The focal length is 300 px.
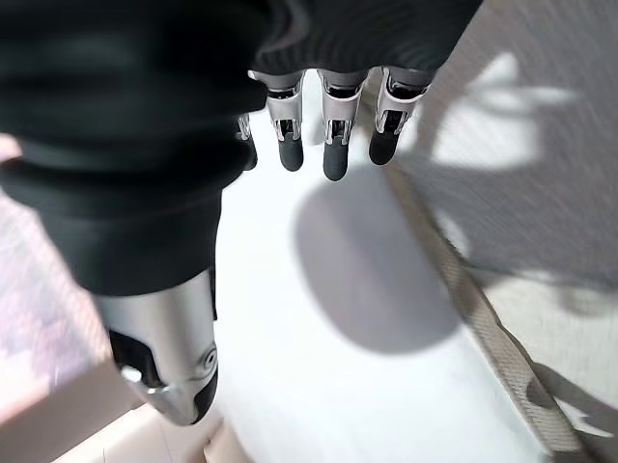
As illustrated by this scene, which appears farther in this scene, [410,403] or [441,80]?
[410,403]

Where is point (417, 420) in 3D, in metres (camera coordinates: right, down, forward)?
(0.131, 0.186, 0.325)

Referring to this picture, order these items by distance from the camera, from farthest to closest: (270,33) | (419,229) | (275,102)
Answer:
1. (419,229)
2. (275,102)
3. (270,33)

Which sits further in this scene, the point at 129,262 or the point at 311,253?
the point at 311,253

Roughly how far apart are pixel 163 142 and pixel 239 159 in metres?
0.02

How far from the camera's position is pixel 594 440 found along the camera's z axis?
227 millimetres

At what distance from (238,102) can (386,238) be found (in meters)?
0.24

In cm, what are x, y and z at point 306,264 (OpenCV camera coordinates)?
(1.4, 2.2, 35.6)

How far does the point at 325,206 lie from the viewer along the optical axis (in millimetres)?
307

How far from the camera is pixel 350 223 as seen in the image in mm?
297

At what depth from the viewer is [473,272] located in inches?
9.34

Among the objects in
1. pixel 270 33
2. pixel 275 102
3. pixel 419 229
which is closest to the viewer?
pixel 270 33

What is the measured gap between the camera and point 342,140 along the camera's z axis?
0.660 ft

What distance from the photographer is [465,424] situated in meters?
0.29

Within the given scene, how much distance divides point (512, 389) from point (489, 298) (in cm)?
8.1

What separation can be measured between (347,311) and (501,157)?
205 mm

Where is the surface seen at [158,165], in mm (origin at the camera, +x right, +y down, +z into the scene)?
(-26, -15, 58)

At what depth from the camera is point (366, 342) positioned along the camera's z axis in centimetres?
33.6

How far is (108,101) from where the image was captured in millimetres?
48

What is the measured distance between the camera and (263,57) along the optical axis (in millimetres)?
72

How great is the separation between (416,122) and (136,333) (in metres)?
0.23

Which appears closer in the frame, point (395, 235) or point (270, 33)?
point (270, 33)

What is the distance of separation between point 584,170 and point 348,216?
0.17 m
